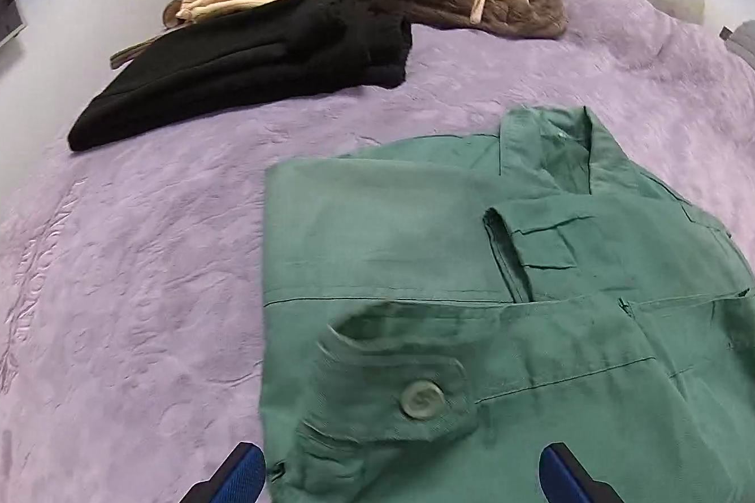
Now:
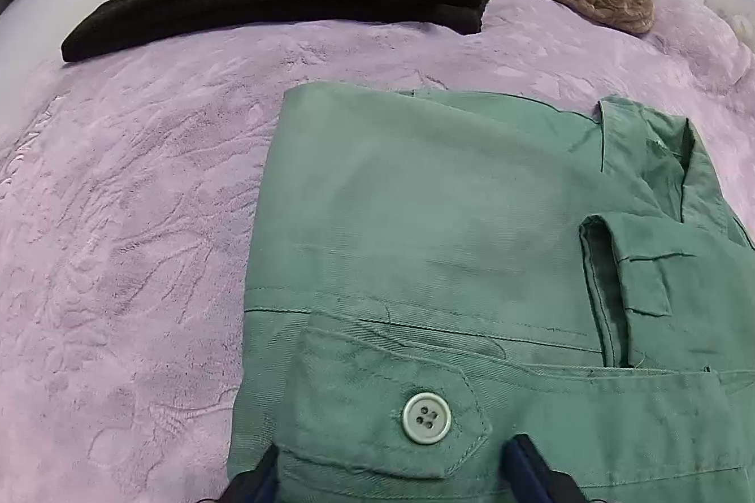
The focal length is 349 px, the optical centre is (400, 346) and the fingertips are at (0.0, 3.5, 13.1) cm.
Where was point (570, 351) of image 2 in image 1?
[484, 303]
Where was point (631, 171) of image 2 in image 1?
[529, 166]
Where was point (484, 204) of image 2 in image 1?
[404, 218]
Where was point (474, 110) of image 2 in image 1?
[393, 157]
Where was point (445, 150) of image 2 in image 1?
[373, 190]
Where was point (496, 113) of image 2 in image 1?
[410, 154]
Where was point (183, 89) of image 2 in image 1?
[190, 172]
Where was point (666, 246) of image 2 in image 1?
[563, 215]
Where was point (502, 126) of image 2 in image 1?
[414, 164]
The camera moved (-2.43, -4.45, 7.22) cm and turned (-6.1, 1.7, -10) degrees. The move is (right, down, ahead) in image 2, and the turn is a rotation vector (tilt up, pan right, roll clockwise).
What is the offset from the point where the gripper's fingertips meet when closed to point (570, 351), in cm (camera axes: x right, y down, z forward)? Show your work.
In image 1: (484, 303)
Lens distortion: too large to triangulate
Depth ≈ 14.6 cm
Right of the camera ≈ 7.7 cm
Down from the camera ≈ 0.3 cm
Offset = (right, down, depth) − fingertips = (7.7, 0.3, 14.6) − (0.0, 3.5, 13.1) = (7.7, -3.2, 1.5) cm
Would the fingertips close on that exact spot? no
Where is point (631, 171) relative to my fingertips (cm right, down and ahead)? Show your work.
In image 1: (529, 166)
Lens distortion: too large to triangulate
Depth ≈ 17.7 cm
Right of the camera ≈ 15.7 cm
Down from the camera ≈ -11.9 cm
Offset = (right, down, depth) − fingertips = (15.7, -11.9, 17.7) − (0.0, 3.5, 13.1) = (15.7, -15.4, 4.6) cm
Would the fingertips close on that exact spot? no
